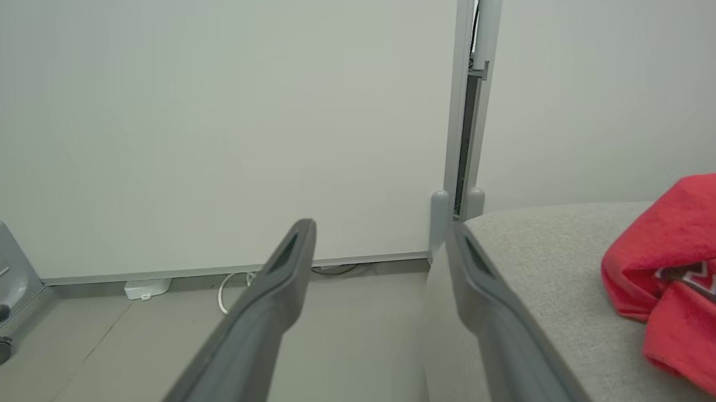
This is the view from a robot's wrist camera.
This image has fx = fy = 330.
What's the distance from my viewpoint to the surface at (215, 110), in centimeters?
I'd estimate 62.0 centimeters.
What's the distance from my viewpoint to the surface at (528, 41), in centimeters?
I'd estimate 57.4 centimeters.
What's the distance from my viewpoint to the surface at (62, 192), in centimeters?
I'd estimate 68.3 centimeters.
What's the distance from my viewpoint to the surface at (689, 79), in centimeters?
I'd estimate 59.6 centimeters.
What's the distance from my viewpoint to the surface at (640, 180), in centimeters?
I'd estimate 70.2 centimeters.
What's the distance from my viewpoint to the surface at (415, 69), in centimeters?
I'd estimate 59.6 centimeters.
